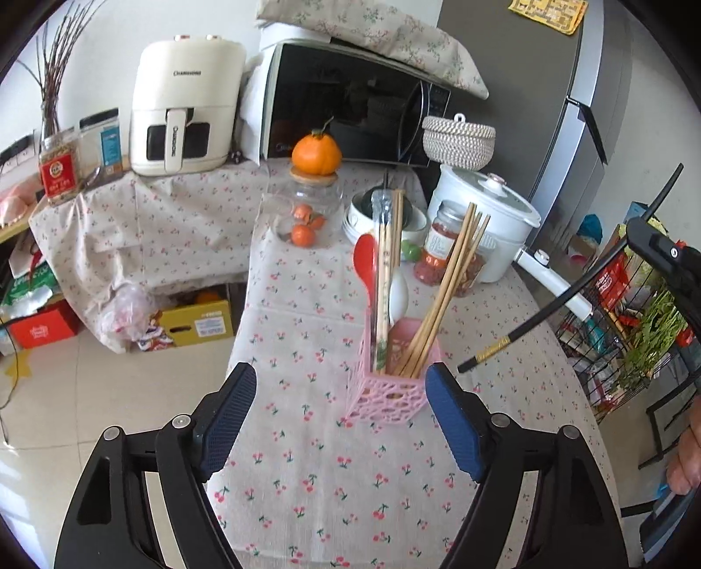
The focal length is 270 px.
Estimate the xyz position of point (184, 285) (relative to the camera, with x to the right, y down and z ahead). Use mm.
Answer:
(-355, -22, 531)

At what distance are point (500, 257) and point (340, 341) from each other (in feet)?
1.151

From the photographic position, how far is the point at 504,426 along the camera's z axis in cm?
6.7

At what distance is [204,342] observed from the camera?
62.6 centimetres

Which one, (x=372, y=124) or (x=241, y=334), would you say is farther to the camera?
(x=372, y=124)

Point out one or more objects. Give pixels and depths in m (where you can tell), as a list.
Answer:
- microwave (351, 114): 0.472 m
- pink holder (386, 390): 0.219 m
- white pot (486, 210)

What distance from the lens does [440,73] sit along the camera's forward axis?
434 millimetres

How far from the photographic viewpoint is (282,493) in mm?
194

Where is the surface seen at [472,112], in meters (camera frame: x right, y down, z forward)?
(0.409, -0.577, 0.628)

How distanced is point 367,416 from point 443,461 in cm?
10.6

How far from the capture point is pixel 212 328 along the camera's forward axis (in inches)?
23.91

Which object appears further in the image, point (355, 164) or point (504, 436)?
point (355, 164)

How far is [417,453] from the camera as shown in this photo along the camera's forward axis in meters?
0.249

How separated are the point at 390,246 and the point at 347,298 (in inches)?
7.36

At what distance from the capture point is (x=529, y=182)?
22.31 inches

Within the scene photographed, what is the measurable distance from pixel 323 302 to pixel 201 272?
32.7 centimetres

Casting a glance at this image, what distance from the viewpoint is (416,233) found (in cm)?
44.2

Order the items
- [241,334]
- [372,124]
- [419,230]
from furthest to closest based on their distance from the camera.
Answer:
[372,124] → [419,230] → [241,334]
